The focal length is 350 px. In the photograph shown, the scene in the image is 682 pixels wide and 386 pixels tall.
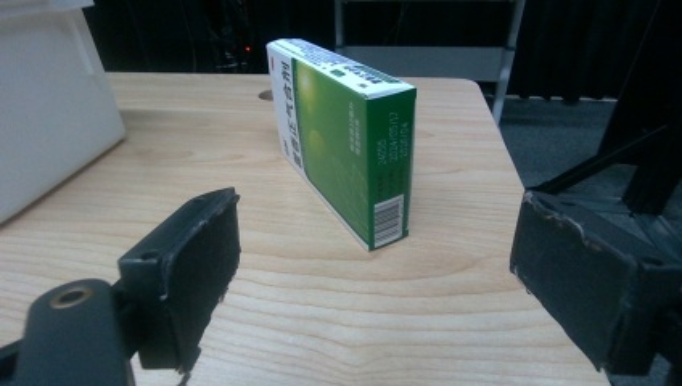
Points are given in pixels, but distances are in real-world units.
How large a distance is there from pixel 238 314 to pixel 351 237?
0.258 feet

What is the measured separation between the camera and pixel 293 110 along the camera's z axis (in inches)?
9.44

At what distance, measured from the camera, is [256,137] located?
1.114 ft

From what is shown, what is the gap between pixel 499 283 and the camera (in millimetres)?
181

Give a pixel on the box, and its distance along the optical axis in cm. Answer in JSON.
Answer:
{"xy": [346, 135], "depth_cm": 17.8}

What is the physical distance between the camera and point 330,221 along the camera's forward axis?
8.98 inches

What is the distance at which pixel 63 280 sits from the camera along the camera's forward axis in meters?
0.191

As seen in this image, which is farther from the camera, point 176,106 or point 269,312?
point 176,106

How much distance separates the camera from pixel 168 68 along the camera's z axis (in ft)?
5.101

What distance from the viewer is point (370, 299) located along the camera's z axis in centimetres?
17.6

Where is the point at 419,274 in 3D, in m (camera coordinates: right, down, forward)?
(0.042, 0.044, 0.189)

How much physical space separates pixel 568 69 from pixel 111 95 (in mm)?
2096

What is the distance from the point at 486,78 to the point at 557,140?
1.430 ft

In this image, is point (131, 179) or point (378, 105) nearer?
point (378, 105)

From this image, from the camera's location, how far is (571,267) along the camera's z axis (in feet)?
0.249

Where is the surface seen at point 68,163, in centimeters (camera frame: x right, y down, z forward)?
(-21.8, -2.4, 27.8)

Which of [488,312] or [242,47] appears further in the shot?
[242,47]

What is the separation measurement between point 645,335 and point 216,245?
0.289 ft
